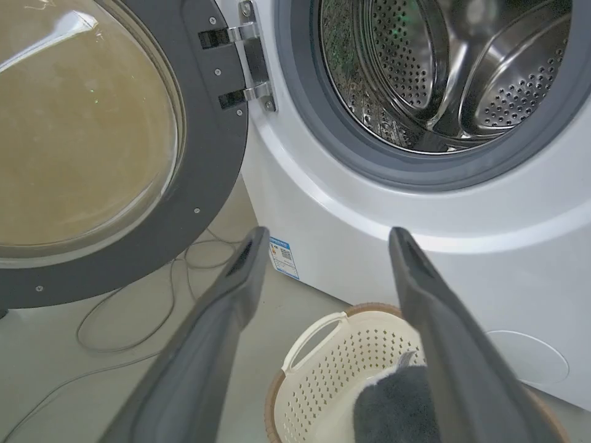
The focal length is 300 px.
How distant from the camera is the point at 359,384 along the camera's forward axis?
0.490m

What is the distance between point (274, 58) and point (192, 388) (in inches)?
16.86

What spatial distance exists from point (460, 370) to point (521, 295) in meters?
0.375

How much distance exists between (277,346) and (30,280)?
1.301ft

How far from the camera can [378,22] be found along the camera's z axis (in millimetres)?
648

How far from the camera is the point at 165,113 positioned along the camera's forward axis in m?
0.389

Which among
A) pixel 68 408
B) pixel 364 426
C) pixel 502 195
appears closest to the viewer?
pixel 502 195

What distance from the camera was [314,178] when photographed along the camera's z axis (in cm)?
48.7

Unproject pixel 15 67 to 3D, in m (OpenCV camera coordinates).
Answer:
(-0.279, -0.153, 0.309)

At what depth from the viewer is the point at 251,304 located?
0.298 feet

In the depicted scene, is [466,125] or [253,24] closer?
[253,24]

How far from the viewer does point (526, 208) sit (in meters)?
0.298

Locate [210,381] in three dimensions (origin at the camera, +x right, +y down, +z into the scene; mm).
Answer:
(-18, 35, 67)

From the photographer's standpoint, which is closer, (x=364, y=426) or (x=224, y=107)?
(x=364, y=426)

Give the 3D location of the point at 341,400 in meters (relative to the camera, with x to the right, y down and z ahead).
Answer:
(0.075, 0.289, 0.479)

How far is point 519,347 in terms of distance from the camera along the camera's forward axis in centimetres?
38.3

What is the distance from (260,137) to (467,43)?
0.450 metres

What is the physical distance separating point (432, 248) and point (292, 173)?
0.243 metres

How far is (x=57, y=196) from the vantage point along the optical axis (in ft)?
1.238

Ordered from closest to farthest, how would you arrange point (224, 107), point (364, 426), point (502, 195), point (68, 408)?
point (502, 195)
point (364, 426)
point (224, 107)
point (68, 408)

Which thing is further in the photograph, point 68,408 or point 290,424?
point 68,408

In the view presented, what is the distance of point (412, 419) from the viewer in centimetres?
33.3

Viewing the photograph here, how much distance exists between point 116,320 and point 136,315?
49 millimetres
